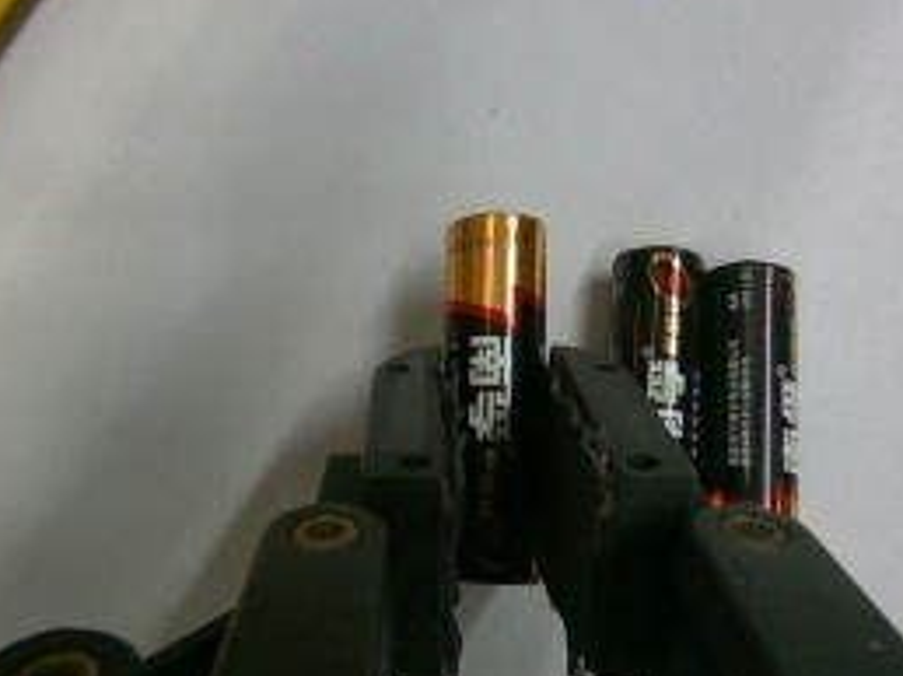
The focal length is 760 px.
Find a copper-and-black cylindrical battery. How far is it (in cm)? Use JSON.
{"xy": [498, 239], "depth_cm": 9.0}
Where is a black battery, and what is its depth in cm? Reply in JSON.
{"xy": [656, 271], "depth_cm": 11.1}
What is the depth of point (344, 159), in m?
0.128
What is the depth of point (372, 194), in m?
0.127
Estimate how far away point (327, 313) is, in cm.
12.2
